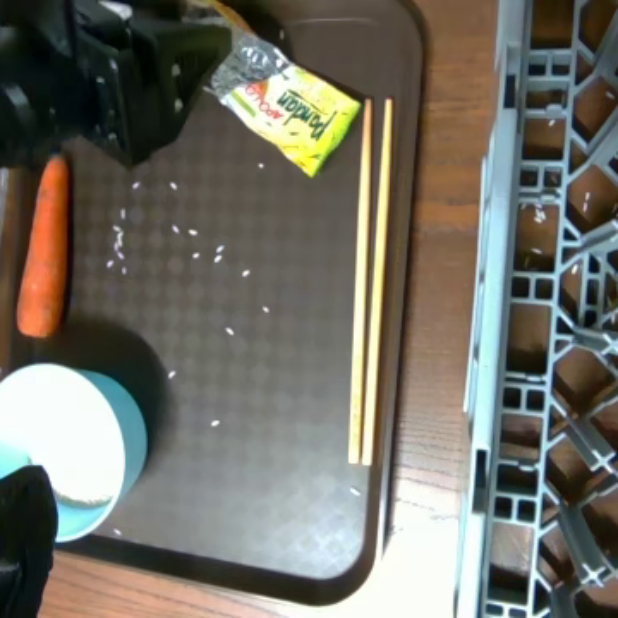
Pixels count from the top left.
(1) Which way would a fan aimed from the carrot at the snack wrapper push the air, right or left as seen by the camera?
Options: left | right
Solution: right
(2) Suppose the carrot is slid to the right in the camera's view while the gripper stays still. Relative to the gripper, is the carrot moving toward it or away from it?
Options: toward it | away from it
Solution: toward it
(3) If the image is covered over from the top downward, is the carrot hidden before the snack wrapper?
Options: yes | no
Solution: no
